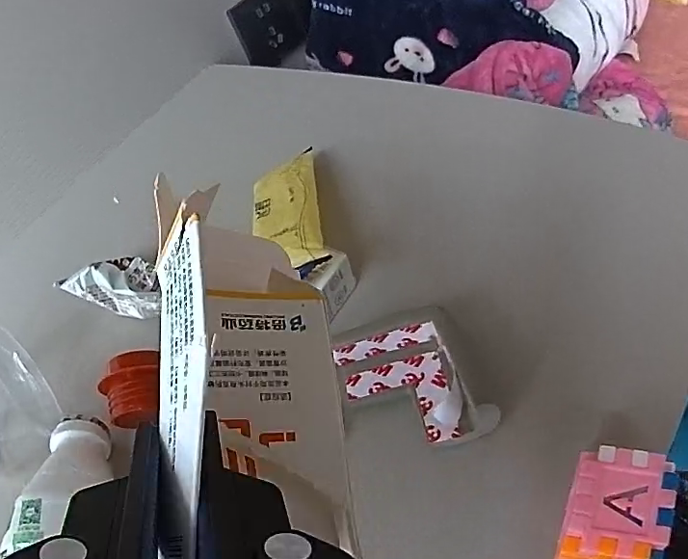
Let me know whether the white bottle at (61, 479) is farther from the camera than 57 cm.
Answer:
No.
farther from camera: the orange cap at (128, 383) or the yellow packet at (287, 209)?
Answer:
The yellow packet.
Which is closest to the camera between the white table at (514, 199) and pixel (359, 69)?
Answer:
The white table at (514, 199).
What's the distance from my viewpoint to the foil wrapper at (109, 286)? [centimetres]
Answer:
Around 33.6 cm.
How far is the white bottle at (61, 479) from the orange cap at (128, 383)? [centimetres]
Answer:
Around 5.9 cm.
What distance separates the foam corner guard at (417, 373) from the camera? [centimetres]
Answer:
Around 26.0 cm.
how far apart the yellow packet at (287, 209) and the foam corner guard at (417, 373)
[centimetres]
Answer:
Around 11.7 cm.
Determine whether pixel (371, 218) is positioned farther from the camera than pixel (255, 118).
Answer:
No.
